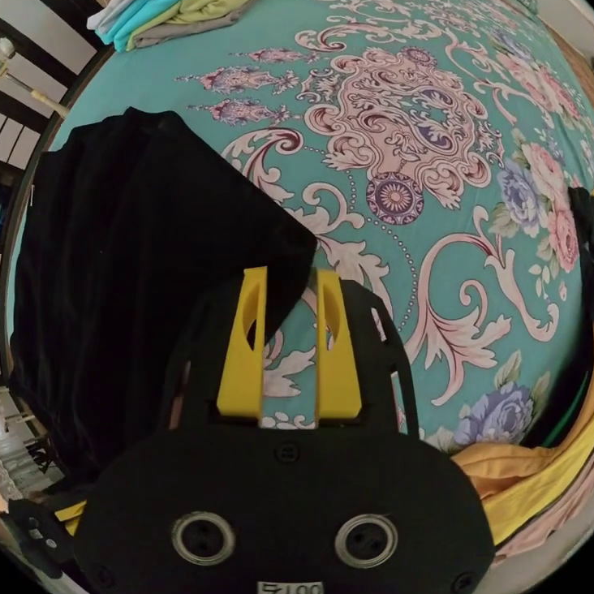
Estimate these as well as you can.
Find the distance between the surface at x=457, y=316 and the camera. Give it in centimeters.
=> About 19.7 cm
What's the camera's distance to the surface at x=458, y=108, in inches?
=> About 7.3 in
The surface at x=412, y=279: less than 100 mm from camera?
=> No
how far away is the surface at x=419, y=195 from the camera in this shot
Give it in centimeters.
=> About 19.6 cm
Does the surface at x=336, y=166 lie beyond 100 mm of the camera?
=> Yes
